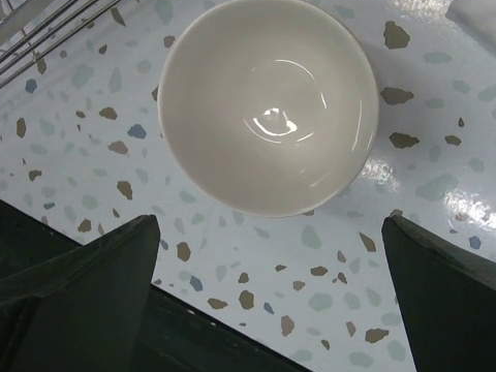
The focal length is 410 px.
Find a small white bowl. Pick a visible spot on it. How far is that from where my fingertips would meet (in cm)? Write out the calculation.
Where the fingertips would meet: at (268, 221), depth ≈ 14.9 cm
Small white bowl: at (270, 103), depth ≈ 27.0 cm
Ahead = object depth − fingertip depth = 27.0 − 14.9 = 12.1 cm
Right of the fingertips ≈ 0.0 cm
Down from the fingertips ≈ -6.4 cm
Total distance = √(ahead² + right² + down²) = √(12.1² + 0.0² + (-6.4)²) = 13.7 cm
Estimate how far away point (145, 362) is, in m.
0.408
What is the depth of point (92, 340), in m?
0.095
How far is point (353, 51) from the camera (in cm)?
19.6
